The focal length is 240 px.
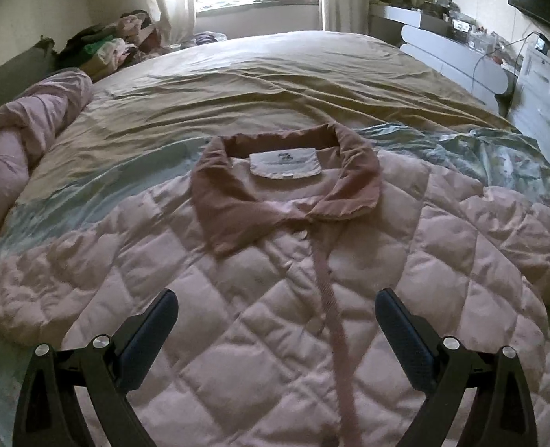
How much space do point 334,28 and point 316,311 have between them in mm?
2573

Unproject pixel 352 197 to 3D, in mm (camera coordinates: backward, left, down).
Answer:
(-250, -83, -28)

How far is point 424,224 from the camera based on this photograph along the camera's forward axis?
225 millimetres

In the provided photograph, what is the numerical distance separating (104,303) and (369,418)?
0.26 meters

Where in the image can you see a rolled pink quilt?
(11, 164)

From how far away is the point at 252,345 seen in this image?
17.4 cm

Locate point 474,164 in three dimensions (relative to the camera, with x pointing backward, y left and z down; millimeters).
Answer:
(-291, -329, -99)

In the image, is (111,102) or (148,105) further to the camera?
(111,102)

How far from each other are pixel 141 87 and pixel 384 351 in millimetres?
1023

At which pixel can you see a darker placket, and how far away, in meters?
(334, 320), 0.182 meters

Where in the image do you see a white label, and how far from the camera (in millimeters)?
(285, 166), 309 millimeters

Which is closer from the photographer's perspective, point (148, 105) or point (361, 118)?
point (361, 118)

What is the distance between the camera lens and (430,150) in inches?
13.00

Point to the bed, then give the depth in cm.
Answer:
(276, 76), 55.2 cm

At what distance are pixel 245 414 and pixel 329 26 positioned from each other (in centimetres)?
264.6

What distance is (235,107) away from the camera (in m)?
0.46

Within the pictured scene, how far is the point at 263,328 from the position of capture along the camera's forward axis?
0.600 feet

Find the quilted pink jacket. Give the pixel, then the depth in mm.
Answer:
[259,329], 182 mm

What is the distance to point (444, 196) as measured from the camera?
24.5 centimetres

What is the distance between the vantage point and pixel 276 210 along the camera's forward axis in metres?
0.26

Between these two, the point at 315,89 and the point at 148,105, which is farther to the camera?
the point at 148,105

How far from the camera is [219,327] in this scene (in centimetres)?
18.4
